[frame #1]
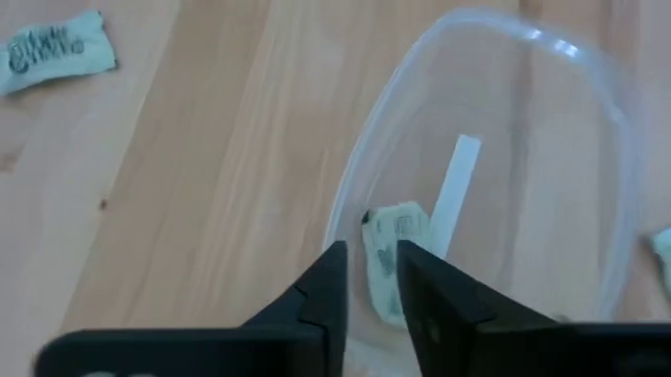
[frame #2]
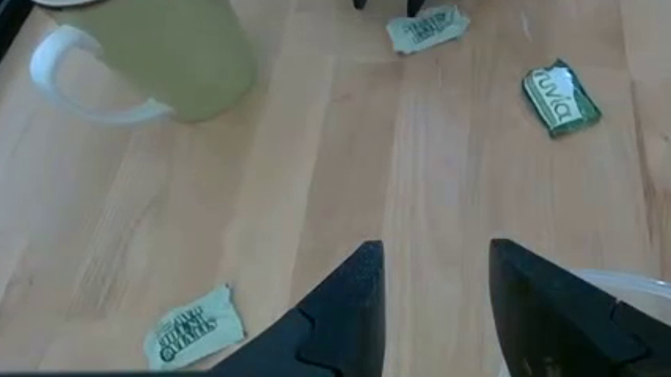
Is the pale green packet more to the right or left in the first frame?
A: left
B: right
A

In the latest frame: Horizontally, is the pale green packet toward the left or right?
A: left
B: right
B

